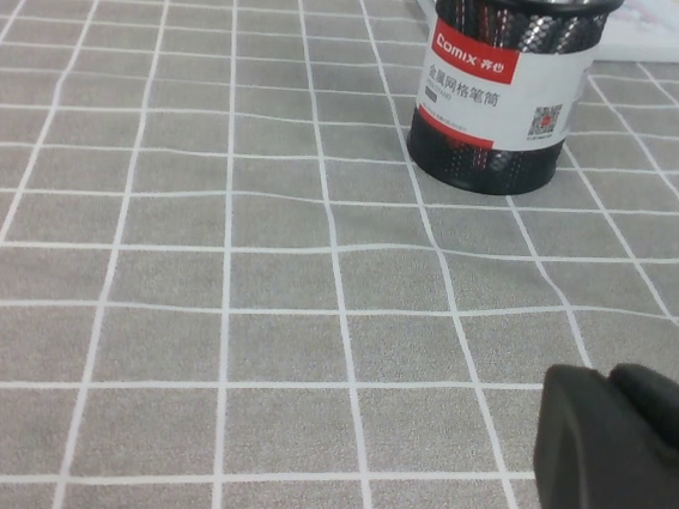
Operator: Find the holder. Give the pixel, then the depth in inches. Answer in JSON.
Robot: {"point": [498, 100], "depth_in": 13.0}
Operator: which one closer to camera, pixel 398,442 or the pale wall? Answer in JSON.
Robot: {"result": null}
